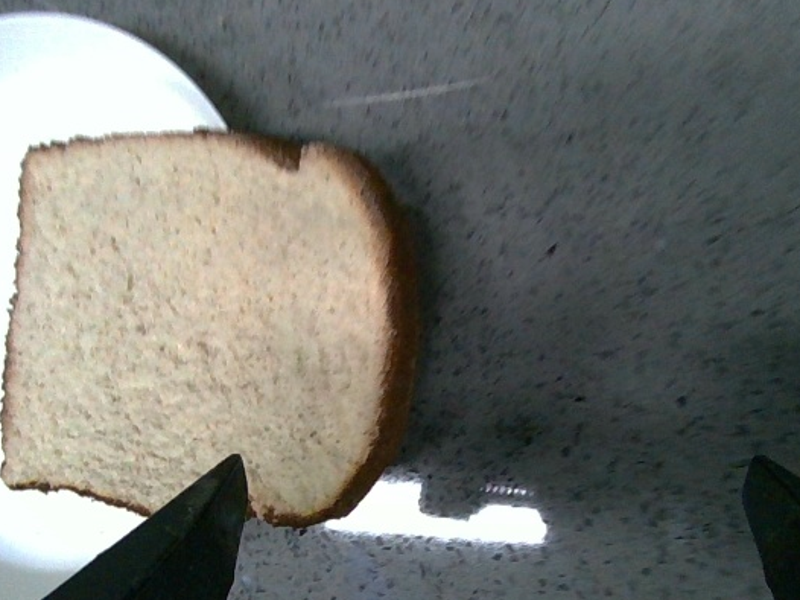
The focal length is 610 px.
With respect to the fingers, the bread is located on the left.
